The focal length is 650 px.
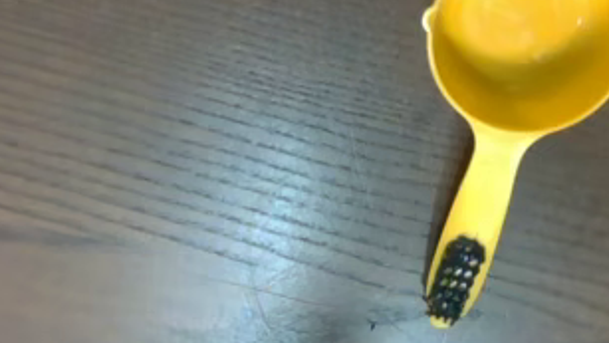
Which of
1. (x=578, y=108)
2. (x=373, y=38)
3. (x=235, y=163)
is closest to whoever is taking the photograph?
(x=578, y=108)

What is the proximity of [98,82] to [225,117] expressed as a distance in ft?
0.15

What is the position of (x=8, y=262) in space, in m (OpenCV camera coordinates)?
(-0.112, 0.035, 0.267)

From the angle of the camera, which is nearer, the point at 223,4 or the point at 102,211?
the point at 223,4

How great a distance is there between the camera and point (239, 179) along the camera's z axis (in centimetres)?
24.6

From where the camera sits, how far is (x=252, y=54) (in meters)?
0.23

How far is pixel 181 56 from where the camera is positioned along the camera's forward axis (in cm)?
23.3

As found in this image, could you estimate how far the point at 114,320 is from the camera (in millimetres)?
272

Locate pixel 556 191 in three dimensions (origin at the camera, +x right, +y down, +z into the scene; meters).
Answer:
(0.096, 0.008, 0.235)

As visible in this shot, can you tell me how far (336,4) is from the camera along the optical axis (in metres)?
0.22

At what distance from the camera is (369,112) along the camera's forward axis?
0.23 meters

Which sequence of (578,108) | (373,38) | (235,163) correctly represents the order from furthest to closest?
(235,163)
(373,38)
(578,108)

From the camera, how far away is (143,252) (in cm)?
26.0

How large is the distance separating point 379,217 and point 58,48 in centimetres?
12.8

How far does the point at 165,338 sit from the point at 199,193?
0.07 m

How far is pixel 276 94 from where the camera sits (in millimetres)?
233

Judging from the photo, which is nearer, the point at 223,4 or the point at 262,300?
the point at 223,4

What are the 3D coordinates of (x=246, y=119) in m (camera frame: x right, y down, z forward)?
(-0.020, -0.019, 0.238)

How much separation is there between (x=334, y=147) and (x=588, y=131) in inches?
3.71

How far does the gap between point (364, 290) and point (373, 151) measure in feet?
0.19

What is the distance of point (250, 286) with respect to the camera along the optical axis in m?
0.26

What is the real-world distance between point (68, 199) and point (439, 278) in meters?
0.14

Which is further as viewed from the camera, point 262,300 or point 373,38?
point 262,300
